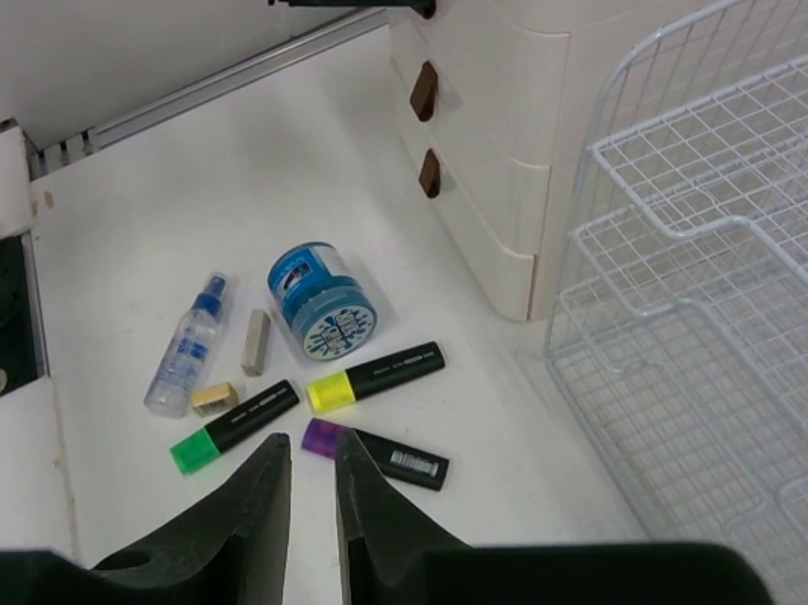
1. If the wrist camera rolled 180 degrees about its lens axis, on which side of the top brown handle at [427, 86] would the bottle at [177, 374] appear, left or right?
right
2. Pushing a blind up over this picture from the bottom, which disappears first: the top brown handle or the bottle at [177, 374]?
the bottle
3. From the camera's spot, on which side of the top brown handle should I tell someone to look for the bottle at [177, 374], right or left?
left
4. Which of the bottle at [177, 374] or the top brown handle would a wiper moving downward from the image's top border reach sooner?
the top brown handle
